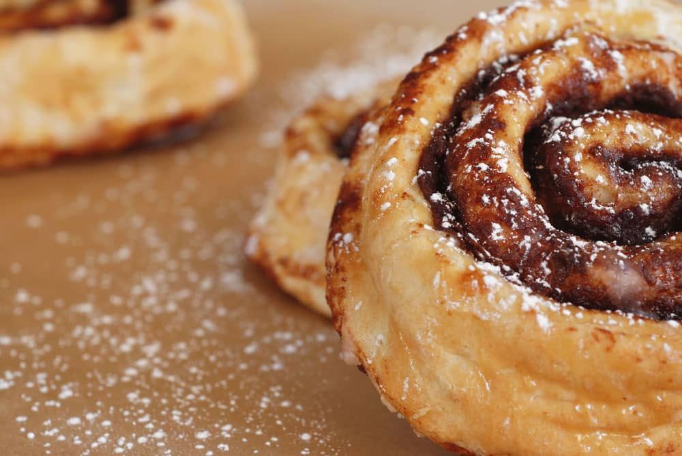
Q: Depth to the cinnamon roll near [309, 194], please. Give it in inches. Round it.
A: That's 10 inches.
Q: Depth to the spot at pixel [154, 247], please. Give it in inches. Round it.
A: That's 10 inches.
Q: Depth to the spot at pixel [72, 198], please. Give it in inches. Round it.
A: That's 11 inches.
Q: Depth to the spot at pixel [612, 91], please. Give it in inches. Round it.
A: That's 8 inches.
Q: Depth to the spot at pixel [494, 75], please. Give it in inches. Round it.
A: That's 8 inches.
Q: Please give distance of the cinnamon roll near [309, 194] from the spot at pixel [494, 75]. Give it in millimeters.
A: Best guess: 46 millimeters.
